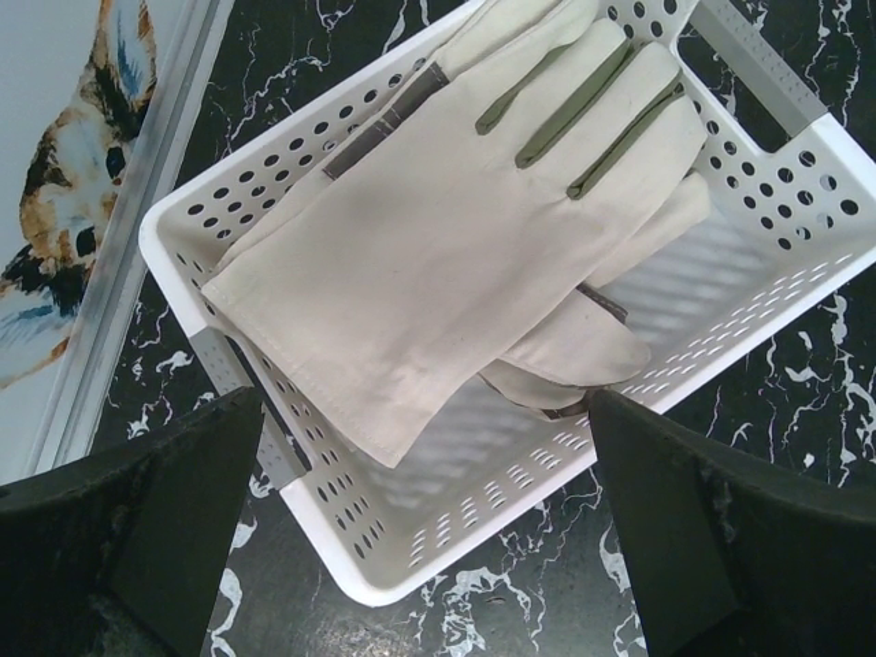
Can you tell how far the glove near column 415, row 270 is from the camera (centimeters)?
27.4 cm.
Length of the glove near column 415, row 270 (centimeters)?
24.4 cm, roughly.
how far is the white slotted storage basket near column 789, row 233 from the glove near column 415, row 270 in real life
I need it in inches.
About 7.9 in, straight-line.
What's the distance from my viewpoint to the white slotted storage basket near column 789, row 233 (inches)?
That's 11.2 in.
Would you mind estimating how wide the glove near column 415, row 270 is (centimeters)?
My estimate is 11.4 cm.
